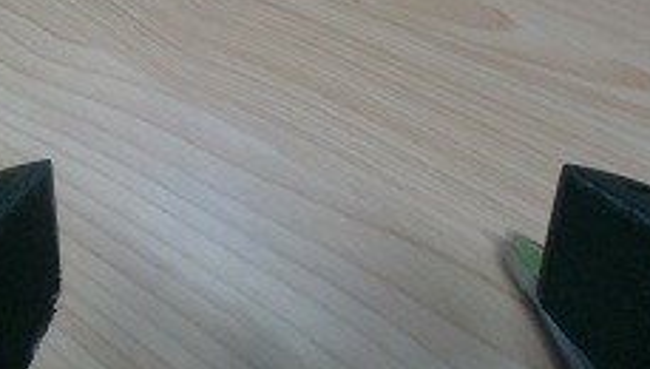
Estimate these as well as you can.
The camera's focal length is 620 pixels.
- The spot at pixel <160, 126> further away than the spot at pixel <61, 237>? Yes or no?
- Yes.
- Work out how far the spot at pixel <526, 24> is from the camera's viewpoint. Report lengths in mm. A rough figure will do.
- Around 222 mm.
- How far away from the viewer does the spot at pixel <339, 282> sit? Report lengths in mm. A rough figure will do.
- Around 159 mm.
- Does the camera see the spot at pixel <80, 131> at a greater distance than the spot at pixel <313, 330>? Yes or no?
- Yes.
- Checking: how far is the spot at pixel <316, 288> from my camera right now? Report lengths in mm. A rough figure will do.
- Around 158 mm.
